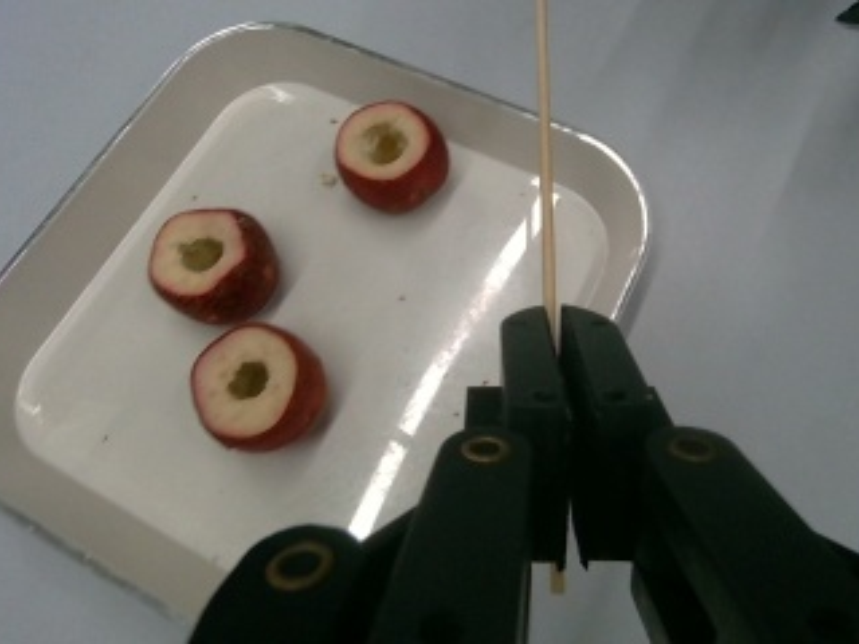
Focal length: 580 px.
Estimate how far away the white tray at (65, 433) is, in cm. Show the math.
Physical size ≈ 15.0 cm
Edges: (91, 559), (417, 70)
Size in pixels = √((417 − 91)² + (559 − 70)²) = 588 px
Depth = focal length × physical size / size in pixels = 580 × 15.0 / 588 = 14.8 cm
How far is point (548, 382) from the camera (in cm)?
8.2
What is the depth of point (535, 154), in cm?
17.0
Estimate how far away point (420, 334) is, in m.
0.160
